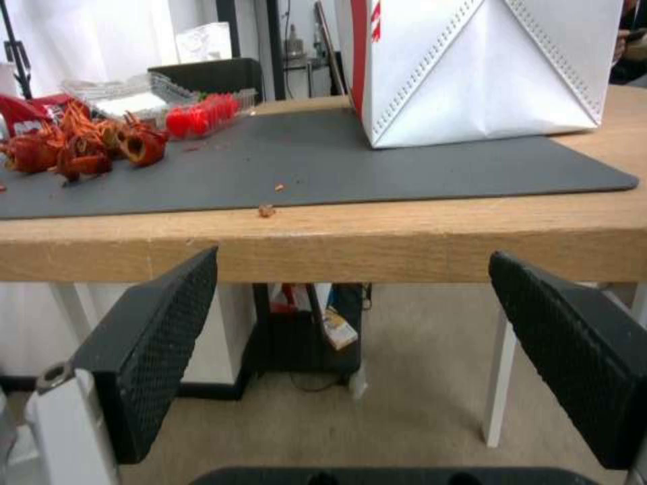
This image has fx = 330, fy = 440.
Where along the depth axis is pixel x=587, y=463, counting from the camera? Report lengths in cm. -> 91.4 cm or so.
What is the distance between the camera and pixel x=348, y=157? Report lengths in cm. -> About 28.3 cm.
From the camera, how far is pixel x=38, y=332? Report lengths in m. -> Pixel x=38, y=332 sits about 1.243 m away.
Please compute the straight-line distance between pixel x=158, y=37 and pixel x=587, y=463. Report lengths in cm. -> approx 141.5 cm
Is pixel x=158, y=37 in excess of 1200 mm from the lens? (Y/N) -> N
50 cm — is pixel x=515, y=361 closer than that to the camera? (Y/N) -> N
